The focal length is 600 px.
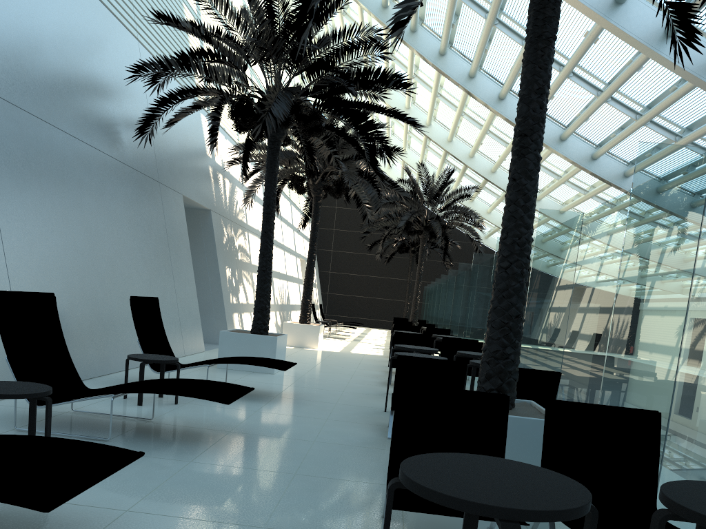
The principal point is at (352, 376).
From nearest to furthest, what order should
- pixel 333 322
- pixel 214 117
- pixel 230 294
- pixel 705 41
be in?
1. pixel 214 117
2. pixel 705 41
3. pixel 230 294
4. pixel 333 322

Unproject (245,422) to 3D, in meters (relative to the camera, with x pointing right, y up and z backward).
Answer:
(-1.13, -0.48, -6.27)

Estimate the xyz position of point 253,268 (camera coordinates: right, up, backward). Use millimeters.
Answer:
(-3027, 3262, -18263)

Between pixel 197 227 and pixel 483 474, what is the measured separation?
44.5 feet

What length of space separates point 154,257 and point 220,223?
484cm

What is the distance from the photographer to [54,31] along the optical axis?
26.3 feet

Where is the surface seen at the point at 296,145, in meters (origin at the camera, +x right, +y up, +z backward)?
(-1.45, 5.87, -15.29)

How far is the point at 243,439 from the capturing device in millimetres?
5535

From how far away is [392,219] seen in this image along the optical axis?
69.9ft

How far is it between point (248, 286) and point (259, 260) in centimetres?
687

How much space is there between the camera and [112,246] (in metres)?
9.01

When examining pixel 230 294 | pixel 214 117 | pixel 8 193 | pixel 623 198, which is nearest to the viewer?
pixel 623 198

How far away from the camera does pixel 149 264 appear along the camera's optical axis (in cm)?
1034

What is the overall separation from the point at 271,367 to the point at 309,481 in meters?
3.20

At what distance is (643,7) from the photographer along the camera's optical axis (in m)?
9.59

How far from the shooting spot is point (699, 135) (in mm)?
11873

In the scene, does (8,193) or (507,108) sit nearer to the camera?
(8,193)

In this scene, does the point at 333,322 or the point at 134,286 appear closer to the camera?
the point at 134,286

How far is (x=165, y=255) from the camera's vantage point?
36.5 feet

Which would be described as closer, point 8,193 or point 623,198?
point 623,198

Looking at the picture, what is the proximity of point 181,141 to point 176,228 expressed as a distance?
7.48ft

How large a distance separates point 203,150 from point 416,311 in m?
11.4

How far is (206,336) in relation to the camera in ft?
48.5
